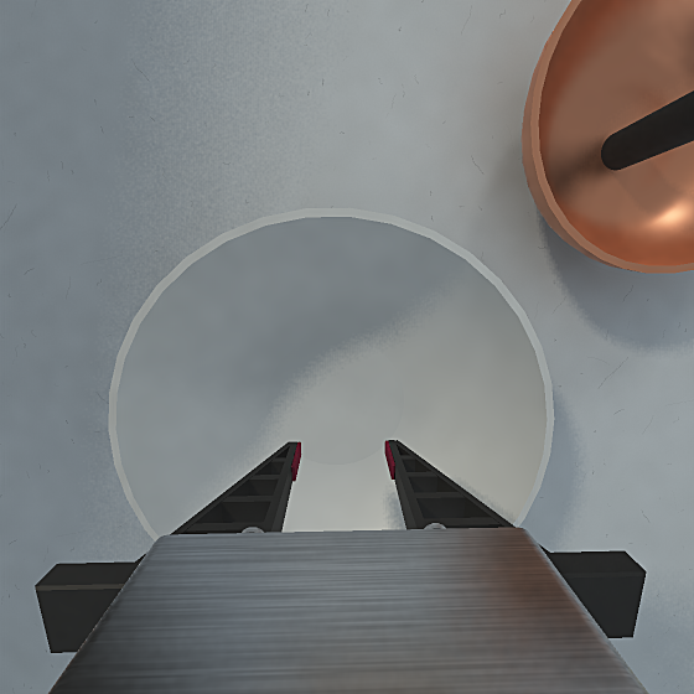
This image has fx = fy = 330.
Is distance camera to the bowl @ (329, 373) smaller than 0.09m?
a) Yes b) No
b)

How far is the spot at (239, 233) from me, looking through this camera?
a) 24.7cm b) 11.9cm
b)

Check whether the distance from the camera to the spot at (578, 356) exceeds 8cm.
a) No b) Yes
b)

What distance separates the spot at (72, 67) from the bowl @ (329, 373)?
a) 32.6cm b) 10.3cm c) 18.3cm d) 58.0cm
c)

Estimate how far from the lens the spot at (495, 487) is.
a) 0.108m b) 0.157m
b)

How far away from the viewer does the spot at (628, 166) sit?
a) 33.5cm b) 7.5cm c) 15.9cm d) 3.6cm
c)

